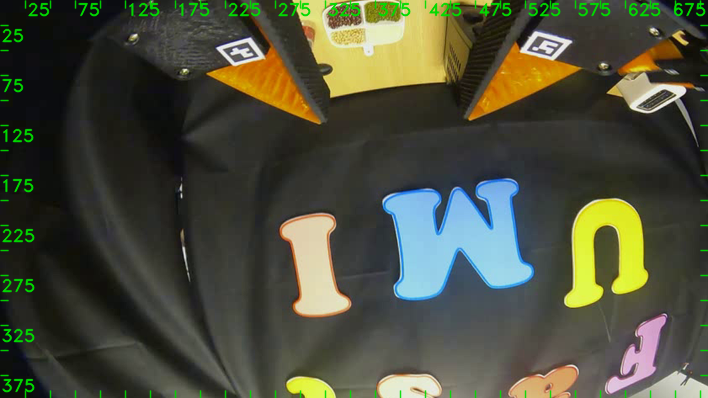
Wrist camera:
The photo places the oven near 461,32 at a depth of 345 mm.
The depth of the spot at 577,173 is 517 mm.
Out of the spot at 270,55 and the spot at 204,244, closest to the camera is the spot at 270,55.
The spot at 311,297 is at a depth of 671 mm.
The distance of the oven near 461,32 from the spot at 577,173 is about 500 mm.
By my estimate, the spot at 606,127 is 489 mm from the camera.
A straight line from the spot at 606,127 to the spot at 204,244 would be 1254 mm long.
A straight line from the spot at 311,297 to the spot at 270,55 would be 691 mm long.
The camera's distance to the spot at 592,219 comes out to 473 mm.
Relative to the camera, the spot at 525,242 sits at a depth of 546 mm.
